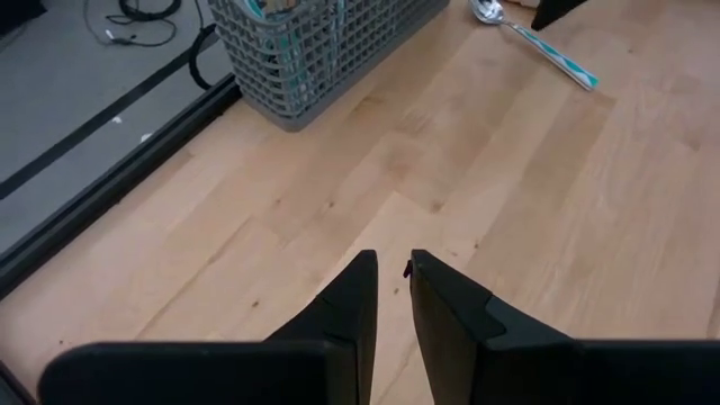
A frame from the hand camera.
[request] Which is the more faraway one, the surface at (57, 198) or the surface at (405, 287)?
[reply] the surface at (57, 198)
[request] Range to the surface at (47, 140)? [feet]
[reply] around 4.6 feet
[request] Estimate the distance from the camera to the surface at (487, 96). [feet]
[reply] around 1.4 feet
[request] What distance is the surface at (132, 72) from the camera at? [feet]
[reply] around 5.1 feet
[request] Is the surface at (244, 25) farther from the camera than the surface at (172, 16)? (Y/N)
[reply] N
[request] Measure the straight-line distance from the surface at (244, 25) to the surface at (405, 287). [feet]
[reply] around 0.8 feet
